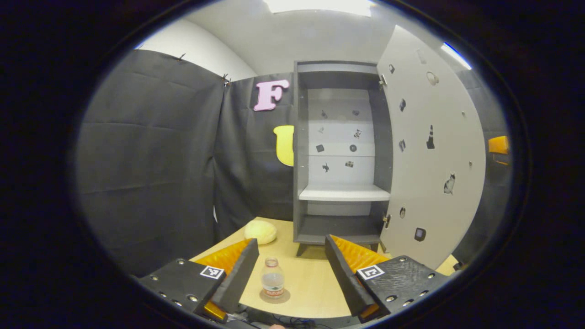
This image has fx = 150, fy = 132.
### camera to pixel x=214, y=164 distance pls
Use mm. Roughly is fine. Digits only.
1059

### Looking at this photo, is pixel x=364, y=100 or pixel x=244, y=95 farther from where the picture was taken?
pixel x=244, y=95

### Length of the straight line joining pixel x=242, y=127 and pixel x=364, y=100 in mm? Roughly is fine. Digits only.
882

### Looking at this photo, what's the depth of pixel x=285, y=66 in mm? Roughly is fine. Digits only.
1837

